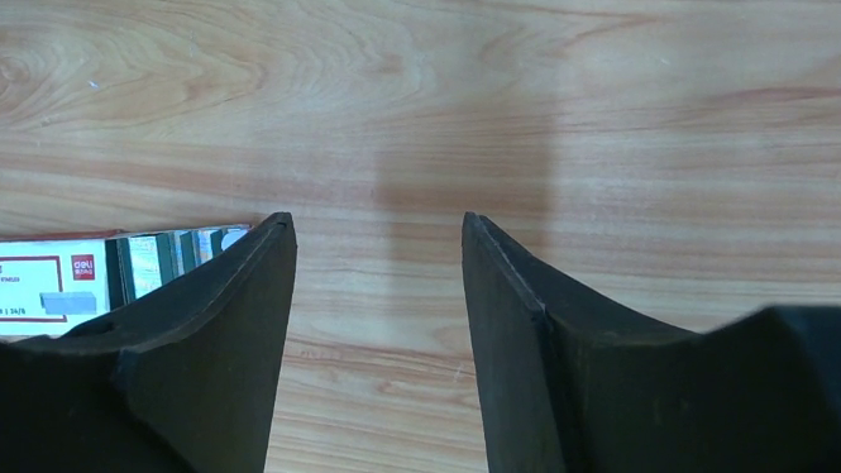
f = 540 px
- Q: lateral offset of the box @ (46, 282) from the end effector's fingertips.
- 0.125 m to the left
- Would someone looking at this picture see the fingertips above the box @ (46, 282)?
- yes
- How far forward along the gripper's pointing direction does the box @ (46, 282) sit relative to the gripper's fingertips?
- 0.018 m
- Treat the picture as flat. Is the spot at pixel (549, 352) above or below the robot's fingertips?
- below
